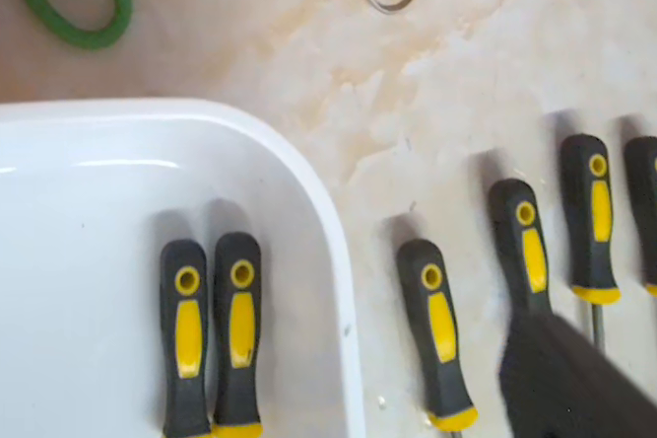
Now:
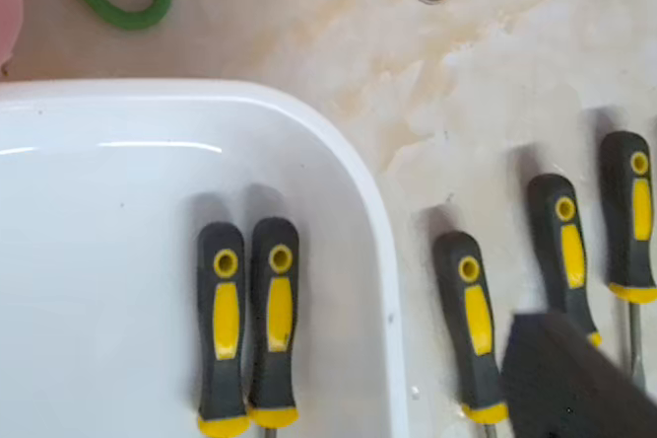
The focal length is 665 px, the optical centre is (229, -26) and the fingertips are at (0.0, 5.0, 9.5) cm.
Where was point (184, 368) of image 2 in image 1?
[148, 388]
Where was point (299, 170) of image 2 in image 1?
[260, 185]
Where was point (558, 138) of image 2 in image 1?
[519, 143]
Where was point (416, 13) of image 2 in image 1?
[375, 23]
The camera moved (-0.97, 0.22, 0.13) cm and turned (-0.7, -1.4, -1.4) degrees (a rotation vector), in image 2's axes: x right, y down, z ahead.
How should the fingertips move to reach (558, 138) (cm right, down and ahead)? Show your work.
Same point in image 1: (519, 143)
Lens distortion: small
Without the rotation = (519, 143) rotated by (0.7, 1.4, 1.4) degrees = (533, 143)
Shift in x = 533 - 558 = -25 px
Pixels from centre = 533 - 229 = 304 px
Depth = (focal length * move right - pixels from centre * move ahead) / shift = (665 * (-0.97) - 304 * 0.13) / (-25) = (-645.05 - 39.52) / (-25) = -684.57 / (-25) = 27.4 cm
Right of the camera ≈ 13.6 cm
Down from the camera ≈ 6.3 cm
From the fingertips = (right, down, depth) - fingertips = (13.6, 6.3, 27.4) - (0.0, 5.0, 9.5) = (13.6, 1.3, 17.9) cm
Is that point where the fingertips would close? no
